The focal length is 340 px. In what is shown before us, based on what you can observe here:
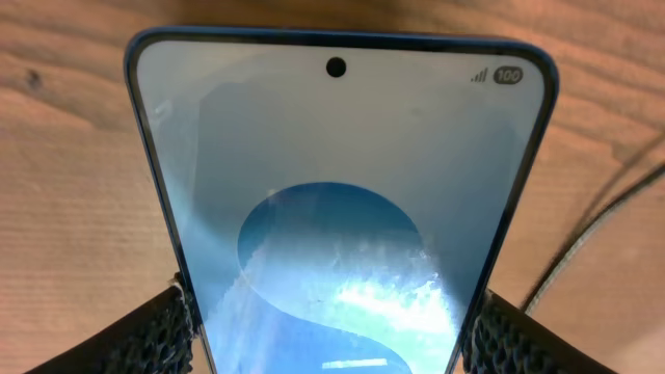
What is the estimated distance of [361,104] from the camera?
6.6 centimetres

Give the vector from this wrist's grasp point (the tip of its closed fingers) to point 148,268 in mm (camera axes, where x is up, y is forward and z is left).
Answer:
(-5, 64, 88)

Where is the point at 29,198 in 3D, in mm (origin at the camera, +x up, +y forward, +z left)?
(-5, 137, 126)

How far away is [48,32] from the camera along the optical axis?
0.376 feet

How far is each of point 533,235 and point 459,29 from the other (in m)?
0.120

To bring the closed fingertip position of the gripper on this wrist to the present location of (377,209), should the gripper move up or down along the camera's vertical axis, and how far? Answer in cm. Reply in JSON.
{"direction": "up", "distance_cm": 2.9}

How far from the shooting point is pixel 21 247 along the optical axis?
0.145 m

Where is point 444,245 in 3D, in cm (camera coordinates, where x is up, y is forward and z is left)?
(-1.4, 8.2, -2.6)

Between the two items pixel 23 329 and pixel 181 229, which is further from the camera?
pixel 23 329

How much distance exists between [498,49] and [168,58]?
61 millimetres

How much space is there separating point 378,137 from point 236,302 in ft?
0.194

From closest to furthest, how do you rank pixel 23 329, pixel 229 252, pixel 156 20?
pixel 229 252 < pixel 156 20 < pixel 23 329

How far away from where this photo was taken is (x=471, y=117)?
0.219 ft

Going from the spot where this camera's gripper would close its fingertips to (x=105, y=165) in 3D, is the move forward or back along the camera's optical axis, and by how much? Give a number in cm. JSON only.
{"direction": "forward", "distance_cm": 4.1}

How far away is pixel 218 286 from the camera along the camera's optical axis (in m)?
0.089

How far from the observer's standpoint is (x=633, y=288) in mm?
219

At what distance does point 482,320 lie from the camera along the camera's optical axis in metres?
0.091

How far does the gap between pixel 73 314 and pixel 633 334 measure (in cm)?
35.5

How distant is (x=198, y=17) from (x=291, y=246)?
9.2cm

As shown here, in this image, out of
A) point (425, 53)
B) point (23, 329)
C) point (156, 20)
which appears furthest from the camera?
point (23, 329)

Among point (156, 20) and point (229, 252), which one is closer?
point (229, 252)

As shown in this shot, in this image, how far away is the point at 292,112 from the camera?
67 millimetres

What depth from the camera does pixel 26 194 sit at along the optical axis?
0.136m

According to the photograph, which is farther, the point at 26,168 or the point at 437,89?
the point at 26,168

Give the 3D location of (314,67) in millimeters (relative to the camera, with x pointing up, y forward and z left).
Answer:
(23, 63, 4)

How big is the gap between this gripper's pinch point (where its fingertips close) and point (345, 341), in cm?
1.2

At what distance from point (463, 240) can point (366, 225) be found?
0.94 inches
